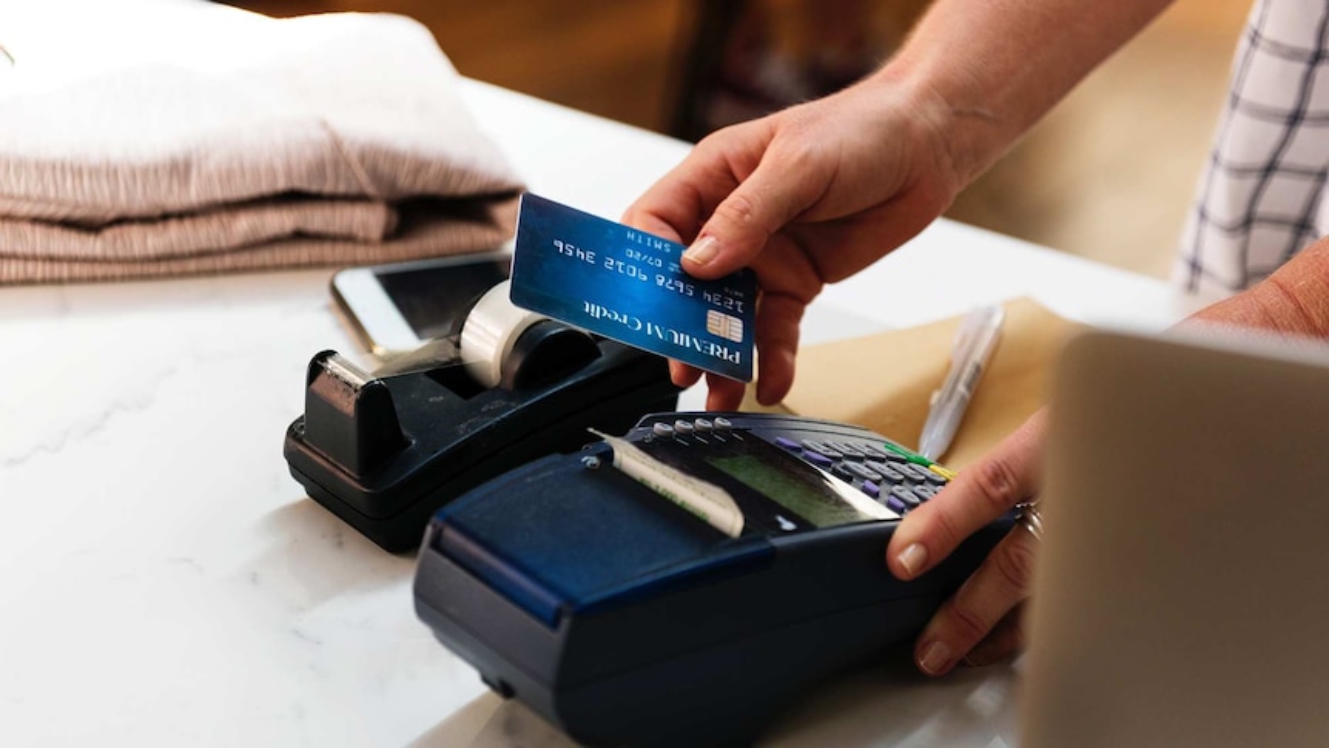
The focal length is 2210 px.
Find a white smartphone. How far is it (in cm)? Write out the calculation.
Position in the image: (415, 298)
Edges: (344, 316), (509, 270)
Span in pixels = √((509 − 344)² + (316 − 270)²) = 171 px
Physical span ≈ 7.6 cm
Distance = focal length × physical span / span in pixels = 2210 × 7.6 / 171 = 98.2 cm
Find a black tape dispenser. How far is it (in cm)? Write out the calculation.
Position in the image: (460, 414)
Edges: (293, 469), (660, 358)
Span in pixels = √((660 − 293)² + (469 − 358)²) = 383 px
Physical span ≈ 14.4 cm
Distance = focal length × physical span / span in pixels = 2210 × 14.4 / 383 = 83.1 cm
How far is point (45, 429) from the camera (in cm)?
86.3
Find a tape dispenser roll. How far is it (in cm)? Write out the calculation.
Position in the image: (492, 333)
Edges: (475, 380), (511, 281)
Span in pixels = √((511 − 475)² + (380 − 281)²) = 105 px
Physical span ≈ 4.1 cm
Distance = focal length × physical span / span in pixels = 2210 × 4.1 / 105 = 86.3 cm
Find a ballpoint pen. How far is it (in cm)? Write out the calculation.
Position in the image: (961, 378)
Edges: (927, 457), (993, 304)
Span in pixels = √((993 − 927)² + (457 − 304)²) = 167 px
Physical span ≈ 7.1 cm
Distance = focal length × physical span / span in pixels = 2210 × 7.1 / 167 = 94.0 cm
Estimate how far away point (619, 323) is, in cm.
84.0
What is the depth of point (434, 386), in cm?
84.5
